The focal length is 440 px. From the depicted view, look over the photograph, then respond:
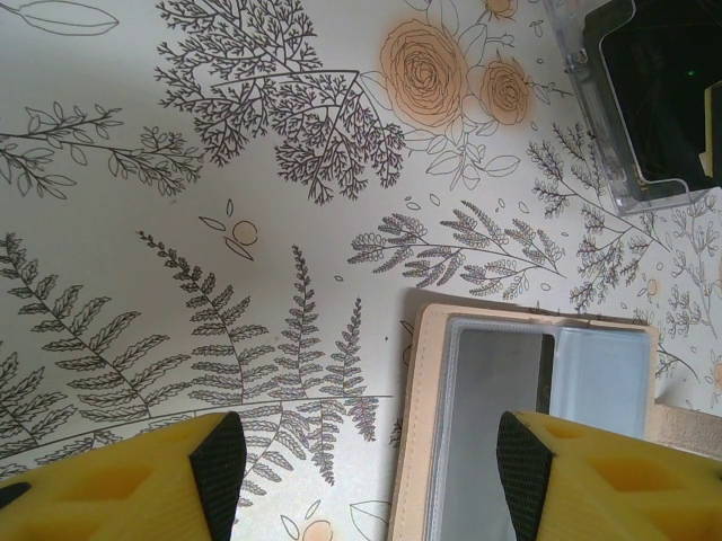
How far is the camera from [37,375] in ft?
0.347

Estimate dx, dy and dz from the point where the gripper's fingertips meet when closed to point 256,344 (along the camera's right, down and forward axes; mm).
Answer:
(-34, -12, 38)

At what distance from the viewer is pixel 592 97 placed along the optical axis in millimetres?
211

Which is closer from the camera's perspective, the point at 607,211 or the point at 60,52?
the point at 60,52

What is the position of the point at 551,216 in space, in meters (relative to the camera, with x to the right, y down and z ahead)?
(0.084, -0.024, 0.197)

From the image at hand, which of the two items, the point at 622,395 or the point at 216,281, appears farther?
the point at 622,395

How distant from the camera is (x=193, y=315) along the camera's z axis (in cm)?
12.3

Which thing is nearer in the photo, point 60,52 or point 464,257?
point 60,52

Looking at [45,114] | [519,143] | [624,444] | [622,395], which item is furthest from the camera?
[622,395]

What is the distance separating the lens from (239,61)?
12.9 centimetres

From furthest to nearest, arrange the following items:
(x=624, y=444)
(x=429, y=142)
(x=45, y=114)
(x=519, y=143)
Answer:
(x=519, y=143), (x=429, y=142), (x=45, y=114), (x=624, y=444)

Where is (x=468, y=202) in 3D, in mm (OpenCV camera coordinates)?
(41, -27, 173)

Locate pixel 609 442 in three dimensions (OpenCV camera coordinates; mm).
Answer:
(41, 29, 73)

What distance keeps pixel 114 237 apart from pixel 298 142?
60 mm

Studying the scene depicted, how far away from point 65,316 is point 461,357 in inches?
4.80

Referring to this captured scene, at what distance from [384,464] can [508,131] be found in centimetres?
14.1

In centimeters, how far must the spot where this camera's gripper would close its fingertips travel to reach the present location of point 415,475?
7.0

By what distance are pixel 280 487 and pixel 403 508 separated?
4.4 centimetres

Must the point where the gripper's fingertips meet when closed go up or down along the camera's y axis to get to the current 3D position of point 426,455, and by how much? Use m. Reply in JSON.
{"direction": "down", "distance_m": 0.030}

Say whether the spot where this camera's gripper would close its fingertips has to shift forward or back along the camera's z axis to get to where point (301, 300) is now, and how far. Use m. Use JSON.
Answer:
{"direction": "forward", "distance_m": 0.045}

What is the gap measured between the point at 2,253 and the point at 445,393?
0.133 meters

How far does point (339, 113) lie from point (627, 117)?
0.471 ft

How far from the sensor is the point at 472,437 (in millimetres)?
162

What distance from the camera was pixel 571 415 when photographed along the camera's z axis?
0.191m

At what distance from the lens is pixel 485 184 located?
177 mm

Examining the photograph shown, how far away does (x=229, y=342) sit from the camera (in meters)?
0.128

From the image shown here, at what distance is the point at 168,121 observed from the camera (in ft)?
0.394
